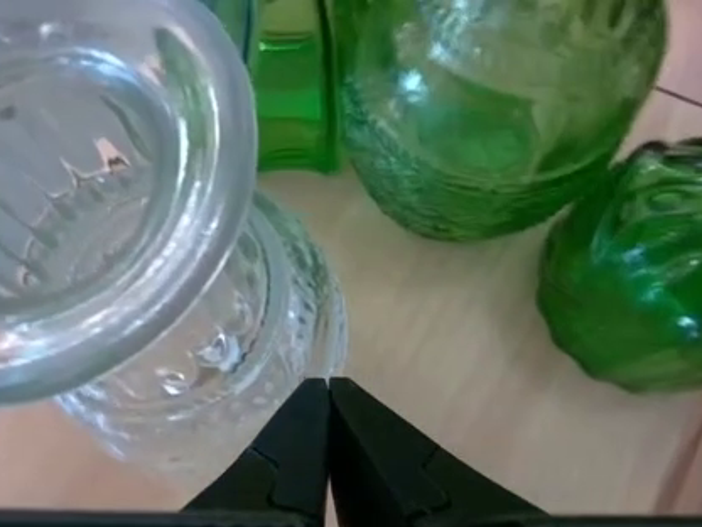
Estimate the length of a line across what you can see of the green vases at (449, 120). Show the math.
Physical span ≈ 7.2 cm
Endpoints: (341, 120), (633, 120)
Span in the image = 633 − 341 = 292 px
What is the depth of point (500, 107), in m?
0.121
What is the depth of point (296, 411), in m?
0.088
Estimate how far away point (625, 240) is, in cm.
13.4
